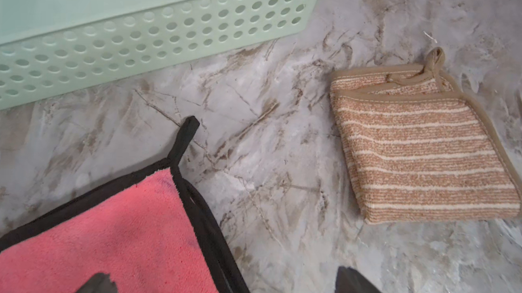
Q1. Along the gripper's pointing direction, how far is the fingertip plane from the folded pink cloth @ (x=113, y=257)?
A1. It's 0.064m.

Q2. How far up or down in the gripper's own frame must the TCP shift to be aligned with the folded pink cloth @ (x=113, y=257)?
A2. The gripper should go 0.069m down.

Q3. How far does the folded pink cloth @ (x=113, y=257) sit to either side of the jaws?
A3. Estimate: 0.079m left.

